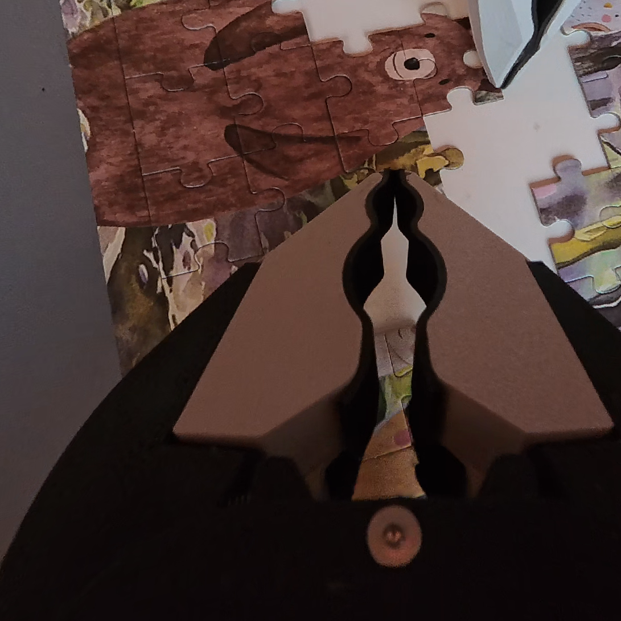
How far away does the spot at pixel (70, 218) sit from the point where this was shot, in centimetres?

From where the picture was taken, the spot at pixel (70, 218) is about 15.8 centimetres away.

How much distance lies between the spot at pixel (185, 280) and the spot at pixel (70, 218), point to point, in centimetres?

From the spot at pixel (185, 280) to the spot at pixel (70, 218) it is 4.1 centimetres.

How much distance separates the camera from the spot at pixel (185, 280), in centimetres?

Measured from the camera, the spot at pixel (185, 280) is 15.5 centimetres away.

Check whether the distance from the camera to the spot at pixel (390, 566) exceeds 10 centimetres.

no

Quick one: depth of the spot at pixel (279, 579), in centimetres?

The distance between the lens and the spot at pixel (279, 579) is 5.5 centimetres.

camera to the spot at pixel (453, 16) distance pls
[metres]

In this image, the depth of the spot at pixel (453, 16) is roughly 0.144 metres.

